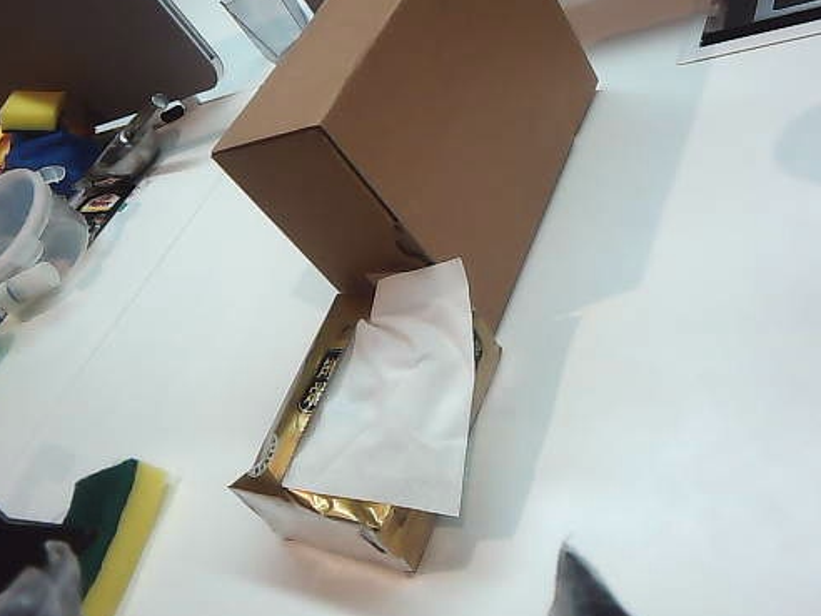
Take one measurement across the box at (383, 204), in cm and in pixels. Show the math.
Physical size ≈ 19.5 cm
Opposite edges: (218, 145), (524, 255)
Apparent size = sqrt((524 - 218)^2 + (255 - 145)^2) = 325 px
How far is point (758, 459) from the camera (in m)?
0.320
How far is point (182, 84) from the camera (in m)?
1.005
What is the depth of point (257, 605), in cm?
41.2
